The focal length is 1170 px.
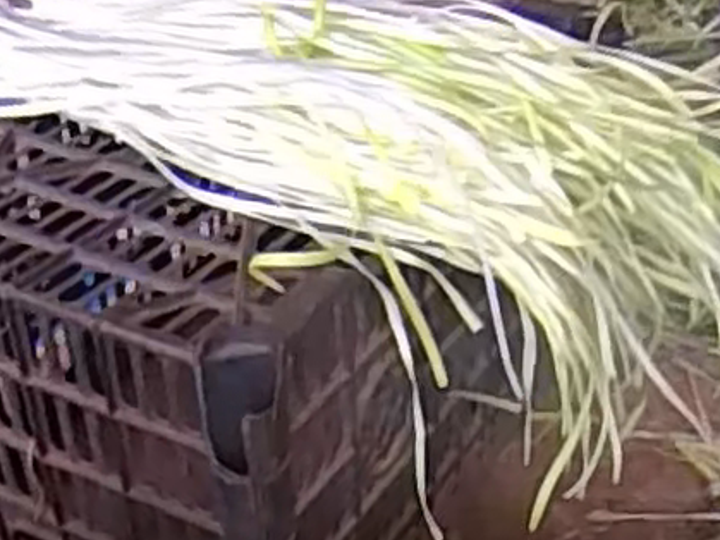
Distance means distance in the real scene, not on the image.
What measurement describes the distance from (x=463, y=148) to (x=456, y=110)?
25 mm

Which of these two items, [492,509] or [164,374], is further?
[492,509]

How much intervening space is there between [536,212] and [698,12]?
2.600 feet

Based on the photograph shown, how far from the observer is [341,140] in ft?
2.247

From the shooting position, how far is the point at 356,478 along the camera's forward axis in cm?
69.3

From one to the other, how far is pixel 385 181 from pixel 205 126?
0.129m

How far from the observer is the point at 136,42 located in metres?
0.813

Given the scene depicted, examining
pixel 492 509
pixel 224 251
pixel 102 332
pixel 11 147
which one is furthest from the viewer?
pixel 492 509

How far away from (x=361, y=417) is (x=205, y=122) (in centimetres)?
20.3

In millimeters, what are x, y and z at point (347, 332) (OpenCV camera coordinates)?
(-6, 34, 633)

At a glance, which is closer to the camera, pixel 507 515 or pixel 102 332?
pixel 102 332

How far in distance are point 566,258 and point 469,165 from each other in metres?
0.074

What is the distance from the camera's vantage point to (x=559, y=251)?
0.648 meters

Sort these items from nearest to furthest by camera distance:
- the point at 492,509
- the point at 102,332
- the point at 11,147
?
the point at 102,332 → the point at 11,147 → the point at 492,509

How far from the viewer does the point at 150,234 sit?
67.6 centimetres

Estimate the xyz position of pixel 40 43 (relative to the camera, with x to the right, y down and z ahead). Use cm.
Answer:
(-21.3, -15.0, 80.3)

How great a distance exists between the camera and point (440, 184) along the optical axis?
2.144 ft

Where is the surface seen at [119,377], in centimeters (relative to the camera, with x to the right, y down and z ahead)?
(-12.7, 5.7, 62.0)

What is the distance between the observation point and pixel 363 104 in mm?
689

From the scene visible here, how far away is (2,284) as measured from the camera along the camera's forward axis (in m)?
0.624

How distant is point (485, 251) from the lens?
0.642 metres

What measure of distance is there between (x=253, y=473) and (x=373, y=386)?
12.6cm

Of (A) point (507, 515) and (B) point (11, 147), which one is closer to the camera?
(B) point (11, 147)
